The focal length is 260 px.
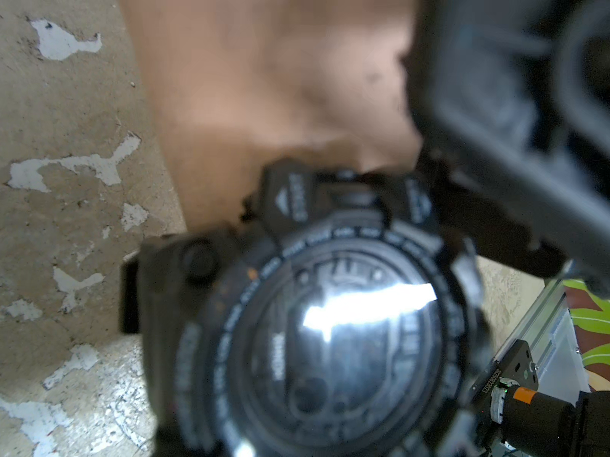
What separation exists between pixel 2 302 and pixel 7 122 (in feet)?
0.278

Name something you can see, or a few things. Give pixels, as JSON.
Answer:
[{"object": "black watch", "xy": [331, 336]}]

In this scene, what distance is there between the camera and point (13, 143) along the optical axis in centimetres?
12.7

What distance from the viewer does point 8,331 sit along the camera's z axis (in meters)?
0.121

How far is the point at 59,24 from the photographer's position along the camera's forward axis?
14.0cm

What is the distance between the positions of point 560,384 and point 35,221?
27.23 inches

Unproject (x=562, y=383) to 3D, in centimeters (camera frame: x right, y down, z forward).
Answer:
(43.4, 24.5, 44.8)

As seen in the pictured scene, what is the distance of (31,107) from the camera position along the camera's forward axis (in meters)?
0.131

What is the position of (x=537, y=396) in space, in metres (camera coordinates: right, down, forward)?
(0.260, 0.176, 0.296)

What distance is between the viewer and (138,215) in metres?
0.153

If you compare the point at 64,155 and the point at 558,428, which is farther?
the point at 558,428

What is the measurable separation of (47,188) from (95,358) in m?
0.089

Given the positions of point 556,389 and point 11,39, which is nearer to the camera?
point 11,39

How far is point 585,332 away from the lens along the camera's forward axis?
48.7 cm

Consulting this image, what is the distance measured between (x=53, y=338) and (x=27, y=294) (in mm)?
25

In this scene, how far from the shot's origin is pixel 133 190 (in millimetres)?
152

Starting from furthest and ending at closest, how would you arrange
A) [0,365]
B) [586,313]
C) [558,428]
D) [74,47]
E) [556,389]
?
[586,313] → [556,389] → [558,428] → [74,47] → [0,365]

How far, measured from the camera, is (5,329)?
0.121 meters
